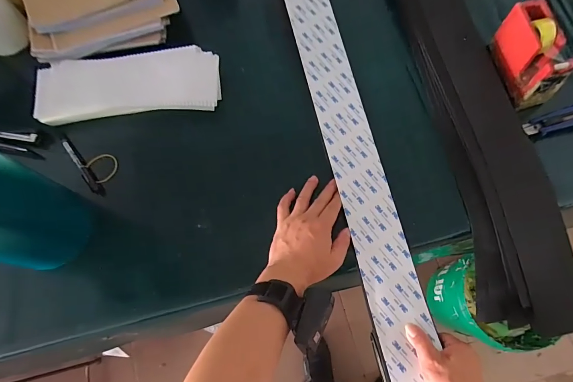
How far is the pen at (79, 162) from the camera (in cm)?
51.6
